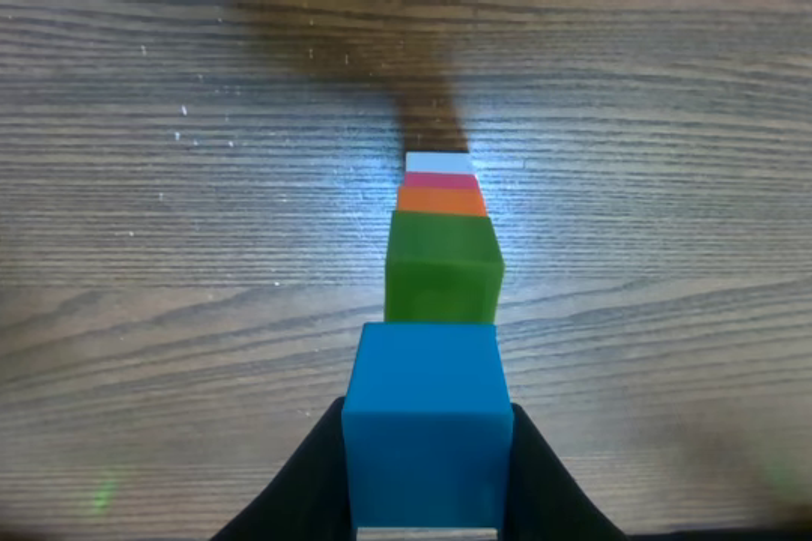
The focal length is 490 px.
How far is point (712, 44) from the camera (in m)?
0.182
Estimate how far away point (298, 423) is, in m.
0.270
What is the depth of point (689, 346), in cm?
25.3
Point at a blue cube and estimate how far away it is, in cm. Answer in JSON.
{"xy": [426, 412], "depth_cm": 7.6}
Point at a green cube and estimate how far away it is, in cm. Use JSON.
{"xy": [444, 263], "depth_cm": 11.5}
